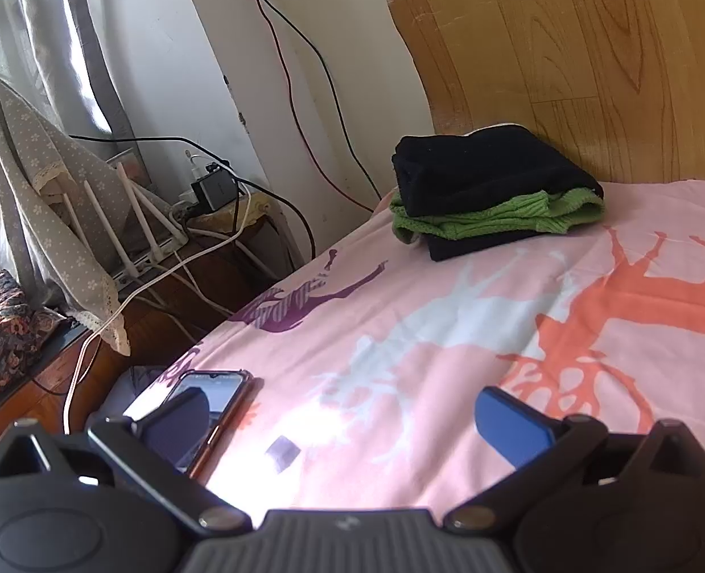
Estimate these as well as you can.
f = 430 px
- Which is further off, the point at (424,305) or the point at (251,143)?
= point at (251,143)
- Please estimate how far the point at (424,305) lies from the point at (325,194). I need it in mm.
= 410
- Is the point at (279,90) in excess of 400 millimeters from the lens? (Y/N)
= Y
- I'd like to know the distance between the point at (279,90) and the point at (693,299). I need it in mm.
= 600
- Is the camera closer to the point at (343,60) than to the point at (81,419)? (Y/N)
= N
